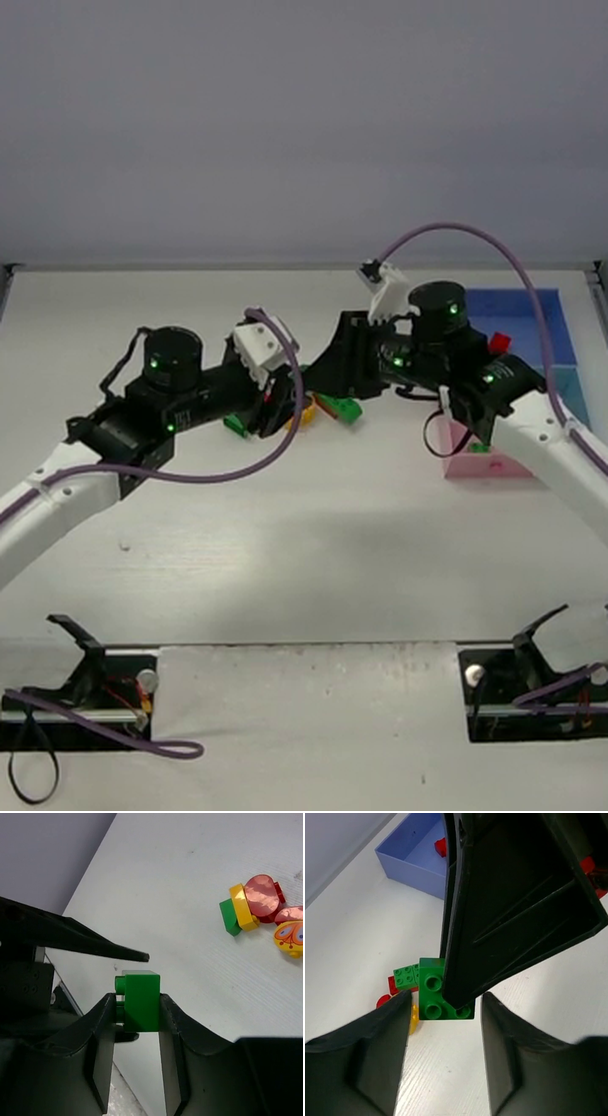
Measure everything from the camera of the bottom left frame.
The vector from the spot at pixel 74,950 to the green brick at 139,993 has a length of 45 mm.
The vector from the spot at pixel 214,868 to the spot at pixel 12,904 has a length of 379 mm.
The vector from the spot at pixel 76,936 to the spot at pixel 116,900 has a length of 447 mm.
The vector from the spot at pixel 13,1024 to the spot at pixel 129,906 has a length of 436 mm.
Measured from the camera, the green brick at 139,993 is 133 mm away.
